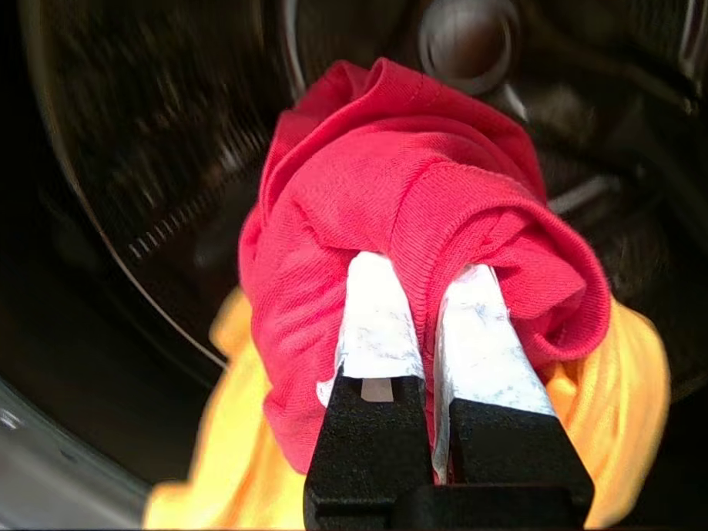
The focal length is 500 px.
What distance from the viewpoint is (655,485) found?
22.9 centimetres

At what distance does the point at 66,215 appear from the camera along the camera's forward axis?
31.5 cm

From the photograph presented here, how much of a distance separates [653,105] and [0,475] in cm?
65.7

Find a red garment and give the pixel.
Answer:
[405, 186]

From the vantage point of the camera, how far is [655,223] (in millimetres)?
544

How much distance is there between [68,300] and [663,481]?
0.337m

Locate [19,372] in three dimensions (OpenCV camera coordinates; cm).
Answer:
(-17.7, 5.7, 26.9)

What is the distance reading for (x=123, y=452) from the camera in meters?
0.290

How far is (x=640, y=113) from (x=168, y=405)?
558 millimetres

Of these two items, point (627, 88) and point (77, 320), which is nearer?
point (77, 320)

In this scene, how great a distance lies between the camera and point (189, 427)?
317mm

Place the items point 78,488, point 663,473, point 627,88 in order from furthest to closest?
point 627,88, point 78,488, point 663,473

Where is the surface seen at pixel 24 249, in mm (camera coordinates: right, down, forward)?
(-187, -9, 288)

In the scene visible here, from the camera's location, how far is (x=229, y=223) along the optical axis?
1.837 feet

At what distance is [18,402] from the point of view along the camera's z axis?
0.266 meters

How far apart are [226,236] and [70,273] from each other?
0.810 feet

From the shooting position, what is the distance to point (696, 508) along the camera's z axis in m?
0.206
